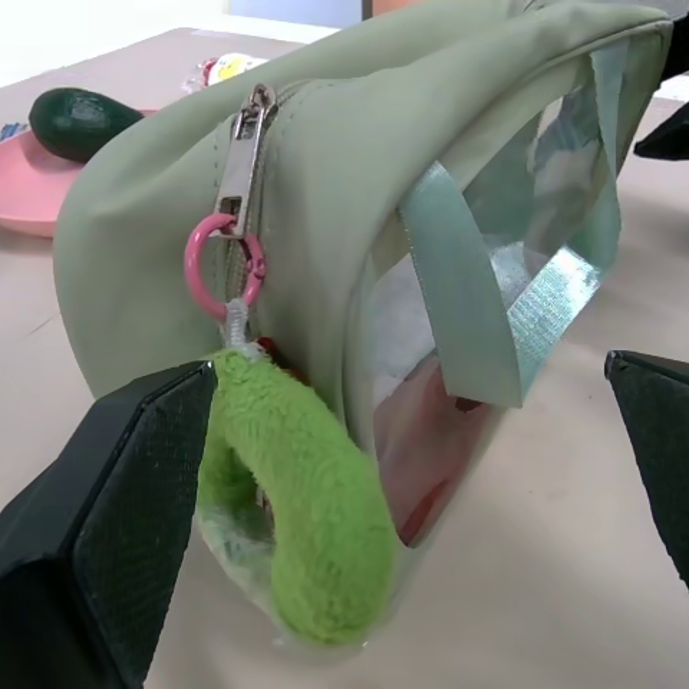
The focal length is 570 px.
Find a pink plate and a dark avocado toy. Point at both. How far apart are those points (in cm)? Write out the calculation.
Pink plate: at (16, 185), depth: about 42.5 cm
Dark avocado toy: at (73, 121), depth: about 42.2 cm
Gap across the image: about 6.6 cm
Depth gap = 42.5 - 42.2 = 0.3 cm
Straight-line distance = sqrt(gap across the image^2 + depth gap^2) = sqrt(6.6^2 + 0.3^2) = 6.6 cm
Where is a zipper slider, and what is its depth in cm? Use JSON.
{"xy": [250, 125], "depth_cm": 12.7}
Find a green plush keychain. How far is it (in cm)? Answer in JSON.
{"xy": [274, 438], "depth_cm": 10.7}
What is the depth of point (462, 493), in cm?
22.9
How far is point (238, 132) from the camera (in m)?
0.13
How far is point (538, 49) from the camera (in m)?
0.16
